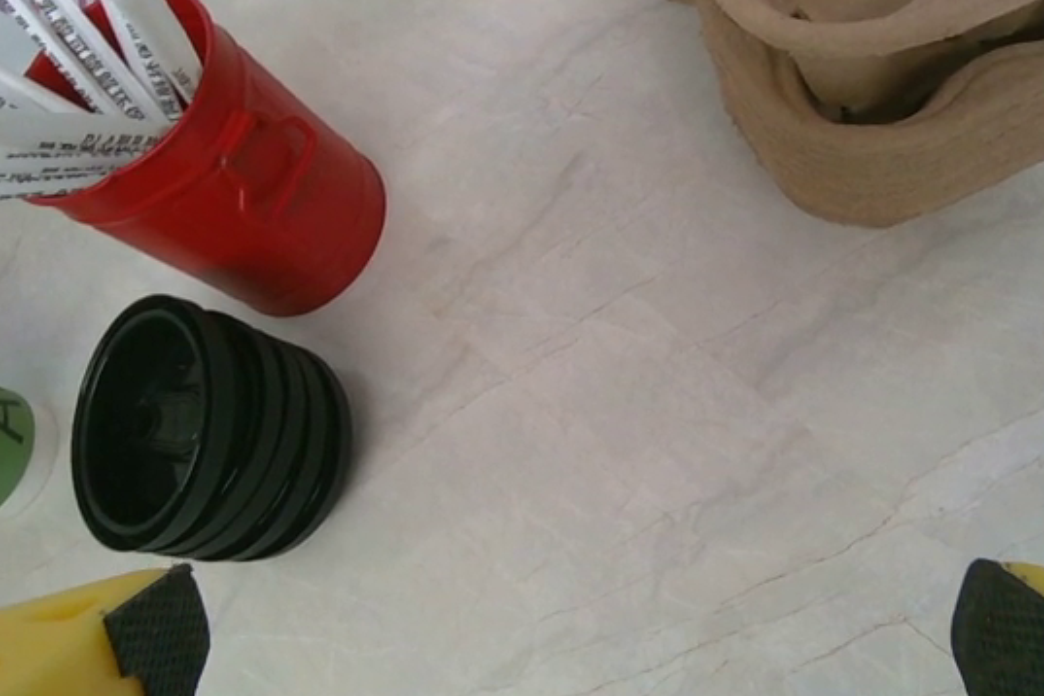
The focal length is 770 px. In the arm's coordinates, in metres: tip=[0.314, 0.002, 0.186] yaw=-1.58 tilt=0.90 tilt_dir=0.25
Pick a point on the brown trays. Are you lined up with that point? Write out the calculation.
Brown trays: at (908, 24)
Where the gripper would land, going straight down: (749, 625)
Gap right in the image ≈ 0.061 m
Gap up in the image ≈ 0.116 m
Image right, in the arm's axes = (cos(yaw), sin(yaw)) = (cos(-1.58), sin(-1.58)) = (-0.009, -1.000)
Image up, in the arm's axes = (-sin(yaw), cos(yaw)) = (1.000, -0.009)
Move = gap right × image right + gap up × image up = 0.061 × (-0.009, -1.000) + 0.116 × (1.000, -0.009) = (0.115, -0.062) m
Goal = tip + move = (0.314, 0.002) + (0.115, -0.062) = (0.429, -0.060) m
Length of the move = √(0.115² + (-0.062)²) = 0.131 m
Lined up (within 0.02 m)? 0.131 ≥ 0.02, so no
